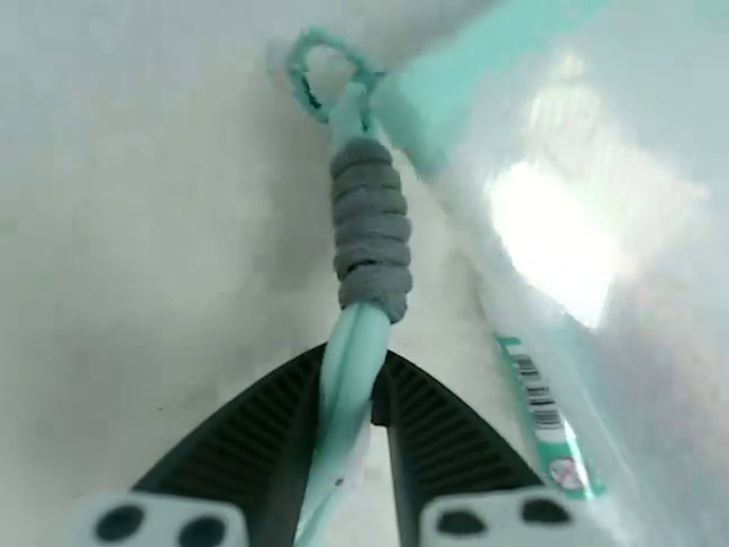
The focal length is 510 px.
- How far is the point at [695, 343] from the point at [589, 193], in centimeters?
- Best guess: 5.4 centimeters.
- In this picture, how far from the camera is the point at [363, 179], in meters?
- Its depth is about 0.115 meters.
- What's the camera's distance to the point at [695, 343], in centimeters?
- 14.4 centimeters.
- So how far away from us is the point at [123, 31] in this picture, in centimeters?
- The point at [123, 31] sits about 13.1 centimeters away.
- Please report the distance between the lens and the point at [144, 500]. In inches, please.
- Around 3.0 inches.
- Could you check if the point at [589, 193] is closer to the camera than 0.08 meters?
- no
